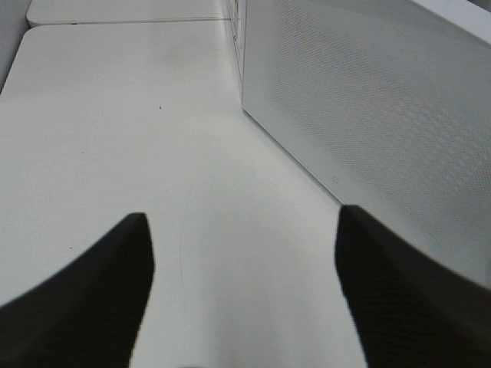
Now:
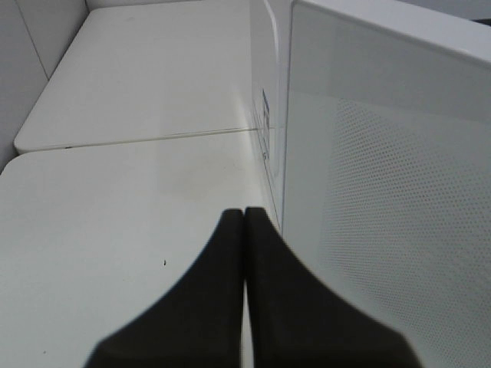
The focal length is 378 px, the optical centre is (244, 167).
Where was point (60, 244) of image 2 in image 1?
[81, 92]
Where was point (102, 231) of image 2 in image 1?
[111, 86]
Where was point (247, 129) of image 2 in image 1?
[222, 19]
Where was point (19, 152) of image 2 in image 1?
[32, 25]
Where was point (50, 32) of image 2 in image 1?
out of view
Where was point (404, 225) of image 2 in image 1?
[307, 65]
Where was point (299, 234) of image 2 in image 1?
[253, 86]
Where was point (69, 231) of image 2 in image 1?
[86, 85]
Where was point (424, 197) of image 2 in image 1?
[315, 46]
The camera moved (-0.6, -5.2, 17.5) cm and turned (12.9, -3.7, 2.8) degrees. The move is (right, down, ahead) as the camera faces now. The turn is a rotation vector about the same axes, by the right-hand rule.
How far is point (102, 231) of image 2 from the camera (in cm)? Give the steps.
Same point in image 1: (111, 86)
Lens distortion: small
Corrected for the turn = (111, 86) rotated by (-12.9, 3.7, -2.8) degrees = (139, 179)
Shift in y = 179 − 231 = -52 px
Pixels from centre = 179 − 167 = 12 px
Depth = (focal length × move down − pixels from centre × move ahead) ÷ shift = (378 × (-5.2) − 12 × 17.5) ÷ (-52) = (-1965.6 − 210) ÷ (-52) = -2175.6 ÷ (-52) = 41.8 cm
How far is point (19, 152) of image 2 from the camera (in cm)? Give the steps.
Same point in image 1: (32, 25)
Lens distortion: small
Corrected for the turn = (32, 25) rotated by (-12.9, 3.7, -2.8) degrees = (69, 128)
Shift in x = 69 − 19 = 50 px
Pixels from centre = 69 − 244 = -175 px
Depth = (focal length × move right − pixels from centre × move ahead) ÷ shift = (378 × (-0.6) − (-175) × 17.5) ÷ 50 = (-226.8 − (-3062.5)) ÷ 50 = 2835.7 ÷ 50 = 56.7 cm
